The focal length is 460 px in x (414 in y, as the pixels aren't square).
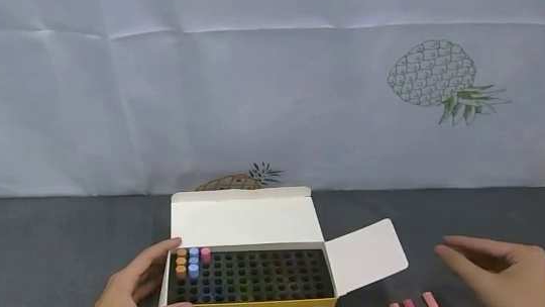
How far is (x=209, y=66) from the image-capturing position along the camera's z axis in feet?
1.698

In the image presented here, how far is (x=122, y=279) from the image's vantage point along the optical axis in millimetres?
464

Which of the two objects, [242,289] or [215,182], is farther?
[215,182]

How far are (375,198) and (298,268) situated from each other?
0.803 ft

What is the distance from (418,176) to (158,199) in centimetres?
37.0

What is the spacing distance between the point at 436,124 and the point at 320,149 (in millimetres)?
141

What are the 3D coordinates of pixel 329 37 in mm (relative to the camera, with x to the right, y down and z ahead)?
(56, -129, 518)

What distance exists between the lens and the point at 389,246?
1.566 feet

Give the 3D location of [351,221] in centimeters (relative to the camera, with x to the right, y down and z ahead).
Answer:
(10.9, 10.6, 66.3)

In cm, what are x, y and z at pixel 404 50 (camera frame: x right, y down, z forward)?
(13.6, -11.7, 54.2)

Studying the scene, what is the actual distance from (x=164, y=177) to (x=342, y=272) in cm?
28.4

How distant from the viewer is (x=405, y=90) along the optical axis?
579 millimetres

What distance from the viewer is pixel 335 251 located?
50.8cm

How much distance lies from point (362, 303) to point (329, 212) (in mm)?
168

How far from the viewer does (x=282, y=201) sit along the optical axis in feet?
1.874

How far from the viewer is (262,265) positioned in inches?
20.14

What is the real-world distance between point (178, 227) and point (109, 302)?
12.7 cm

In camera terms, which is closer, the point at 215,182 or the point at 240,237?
the point at 240,237

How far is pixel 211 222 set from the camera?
53.3cm

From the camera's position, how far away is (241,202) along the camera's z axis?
1.855 feet

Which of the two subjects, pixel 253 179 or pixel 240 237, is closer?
pixel 240 237
